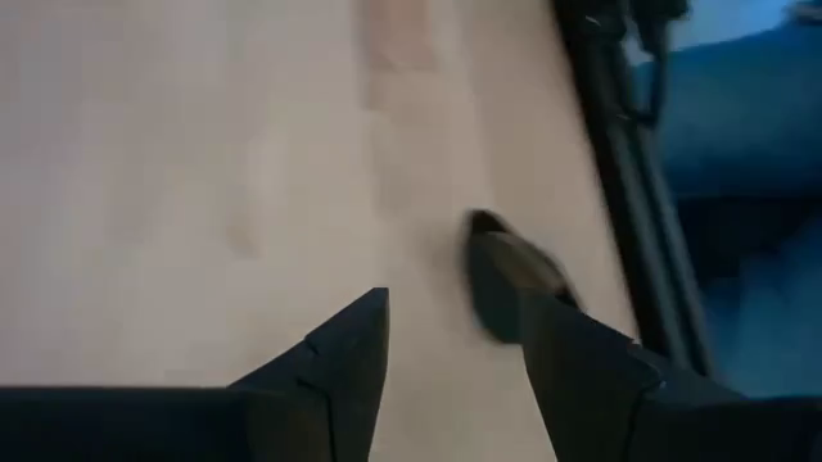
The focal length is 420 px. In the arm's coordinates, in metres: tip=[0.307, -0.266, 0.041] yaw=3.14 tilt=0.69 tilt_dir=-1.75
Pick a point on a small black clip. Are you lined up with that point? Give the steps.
Small black clip: pixel (506, 277)
Going straight down, the gripper lands at: (425, 326)
Offset right in the image: about 0.025 m
Offset up in the image: about 0.015 m
Image right, in the arm's axes = (cos(yaw), sin(yaw)) = (cos(3.14), sin(3.14)) = (-1.000, 0.002)
Image up, in the arm's axes = (-sin(yaw), cos(yaw)) = (-0.002, -1.000)
Move = offset right * image right + offset up * image up = 0.025 * (-1.000, 0.002) + 0.015 * (-0.002, -1.000) = (-0.025, -0.015) m
Target = tip + move = (0.307, -0.266) + (-0.025, -0.015) = (0.282, -0.281) m
Distance to move = sqrt((-0.025)^2 + (-0.015)^2) = 0.029 m
Lined up (within 0.02 m)? 0.029 >= 0.02, so no
